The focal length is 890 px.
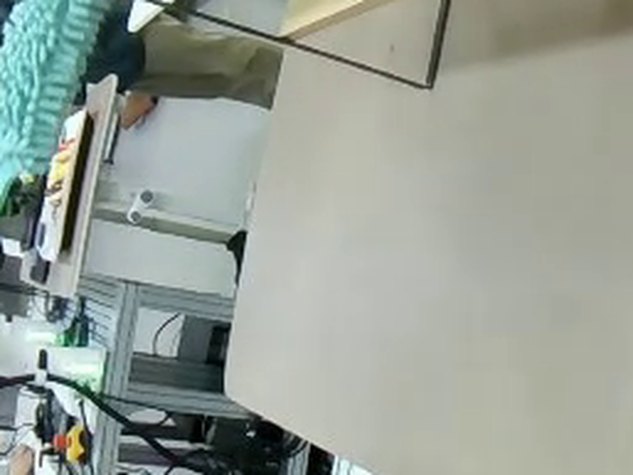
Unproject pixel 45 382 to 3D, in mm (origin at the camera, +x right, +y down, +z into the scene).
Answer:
(-761, 390, 2371)

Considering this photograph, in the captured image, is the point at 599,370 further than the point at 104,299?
No

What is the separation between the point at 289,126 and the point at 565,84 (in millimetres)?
527

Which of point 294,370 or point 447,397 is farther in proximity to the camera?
point 294,370

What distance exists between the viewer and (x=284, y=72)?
3.907ft

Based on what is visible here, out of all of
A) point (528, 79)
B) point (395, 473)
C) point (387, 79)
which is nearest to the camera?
point (528, 79)

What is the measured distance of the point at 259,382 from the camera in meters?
1.08

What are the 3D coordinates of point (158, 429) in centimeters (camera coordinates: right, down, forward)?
(-48.1, 56.2, 258.3)

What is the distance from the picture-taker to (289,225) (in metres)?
1.08

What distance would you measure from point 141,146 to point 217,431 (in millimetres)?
2153

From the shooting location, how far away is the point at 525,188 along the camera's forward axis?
682mm

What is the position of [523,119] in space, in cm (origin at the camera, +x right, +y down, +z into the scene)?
(16.6, -9.7, 70.3)

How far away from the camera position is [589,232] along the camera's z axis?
0.61 m

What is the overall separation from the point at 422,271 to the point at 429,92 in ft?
0.59

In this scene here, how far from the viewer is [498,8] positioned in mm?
763

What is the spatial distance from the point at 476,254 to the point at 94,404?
1.72 metres

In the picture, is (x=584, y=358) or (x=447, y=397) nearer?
(x=584, y=358)

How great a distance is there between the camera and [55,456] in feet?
8.40

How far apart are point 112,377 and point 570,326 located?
72.47 inches

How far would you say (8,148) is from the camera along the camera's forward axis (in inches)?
33.45

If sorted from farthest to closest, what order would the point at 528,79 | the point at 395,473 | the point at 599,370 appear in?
the point at 395,473 > the point at 528,79 > the point at 599,370

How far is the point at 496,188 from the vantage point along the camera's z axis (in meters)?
0.72

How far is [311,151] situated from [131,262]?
2.81 meters
